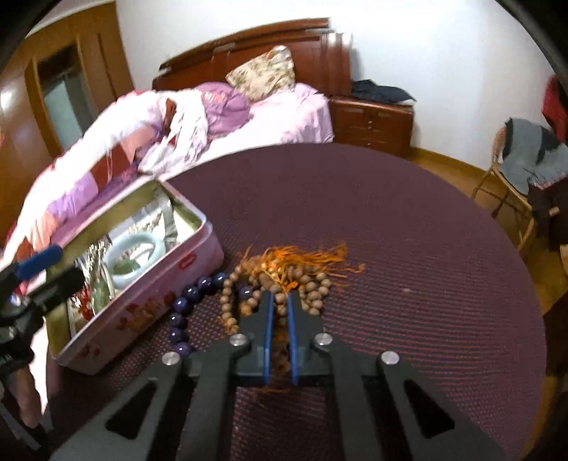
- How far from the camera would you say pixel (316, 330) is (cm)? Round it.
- approximately 8 cm
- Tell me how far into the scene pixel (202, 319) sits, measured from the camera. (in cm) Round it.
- approximately 16 cm
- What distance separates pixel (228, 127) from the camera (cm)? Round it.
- approximately 84 cm
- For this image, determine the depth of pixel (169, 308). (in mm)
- approximately 172 mm
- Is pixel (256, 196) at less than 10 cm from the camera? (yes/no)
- no
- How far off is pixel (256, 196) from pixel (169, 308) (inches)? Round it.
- approximately 6 in
